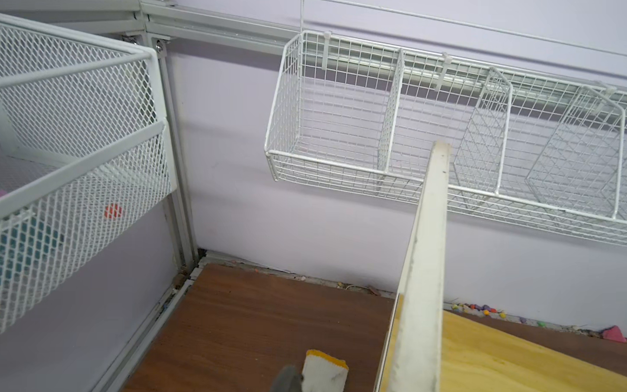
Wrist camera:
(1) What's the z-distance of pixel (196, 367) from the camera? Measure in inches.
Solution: 16.4 inches.
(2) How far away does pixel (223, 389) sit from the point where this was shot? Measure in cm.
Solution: 39.4 centimeters.
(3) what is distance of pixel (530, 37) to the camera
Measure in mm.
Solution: 354 millimeters.
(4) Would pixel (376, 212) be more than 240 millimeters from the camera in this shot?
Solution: Yep.
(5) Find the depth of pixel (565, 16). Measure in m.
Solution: 0.334 meters.
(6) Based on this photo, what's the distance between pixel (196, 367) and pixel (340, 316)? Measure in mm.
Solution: 229 millimeters.
